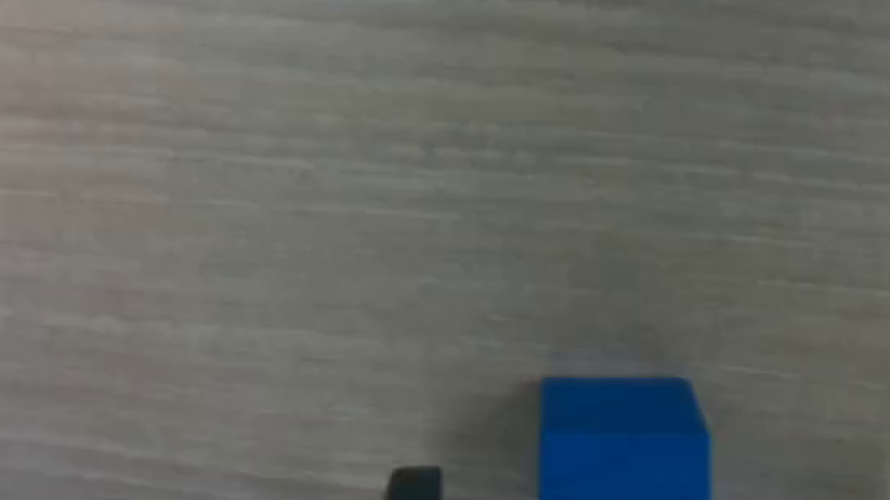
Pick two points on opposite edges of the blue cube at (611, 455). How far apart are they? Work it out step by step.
Actual size: about 2.5 cm
Endpoints: (539, 455), (711, 455)
Size in pixels = 711 - 539 = 172 px
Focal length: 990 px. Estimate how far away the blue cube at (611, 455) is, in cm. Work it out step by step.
Depth = focal length * actual size / size in pixels = 990 * 2.5 / 172 = 14.4 cm
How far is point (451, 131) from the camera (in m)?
0.17
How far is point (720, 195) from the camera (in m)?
0.17
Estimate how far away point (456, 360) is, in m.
0.17
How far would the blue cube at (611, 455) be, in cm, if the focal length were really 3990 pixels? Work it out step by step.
Depth = focal length * actual size / size in pixels = 3990 * 2.5 / 172 = 58.0 cm
